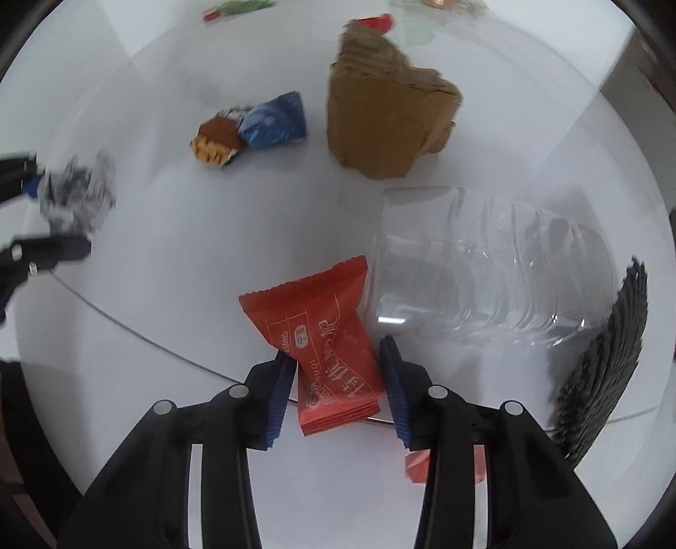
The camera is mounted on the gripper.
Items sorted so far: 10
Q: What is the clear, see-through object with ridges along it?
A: A plastic bottle
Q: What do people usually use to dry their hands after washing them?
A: A towel
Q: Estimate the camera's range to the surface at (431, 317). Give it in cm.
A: The surface at (431, 317) sits about 13.2 cm away.
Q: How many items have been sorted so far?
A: So far, 10 items have been sorted.
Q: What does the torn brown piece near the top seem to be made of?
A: Cardboard
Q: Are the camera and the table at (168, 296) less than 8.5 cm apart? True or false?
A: False
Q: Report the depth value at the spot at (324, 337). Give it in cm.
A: Approximately 10.1 cm.
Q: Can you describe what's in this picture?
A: A black gripper is around a small red packet on a white table, with other bits of litter scattered about and part of another gripper at the left edge.
